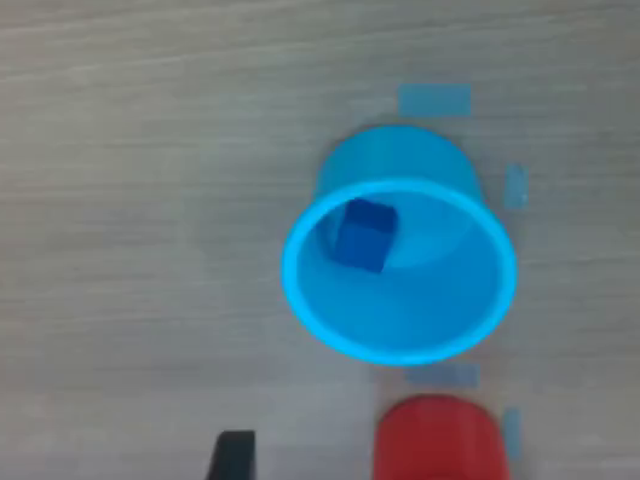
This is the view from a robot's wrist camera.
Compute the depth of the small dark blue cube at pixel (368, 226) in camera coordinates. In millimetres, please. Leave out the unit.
353
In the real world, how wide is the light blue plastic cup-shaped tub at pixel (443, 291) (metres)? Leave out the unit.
0.096
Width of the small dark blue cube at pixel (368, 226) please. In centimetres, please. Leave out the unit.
2.7
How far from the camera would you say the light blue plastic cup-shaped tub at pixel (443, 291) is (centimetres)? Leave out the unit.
36.5
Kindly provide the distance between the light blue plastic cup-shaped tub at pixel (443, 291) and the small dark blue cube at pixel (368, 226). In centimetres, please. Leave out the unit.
5.1
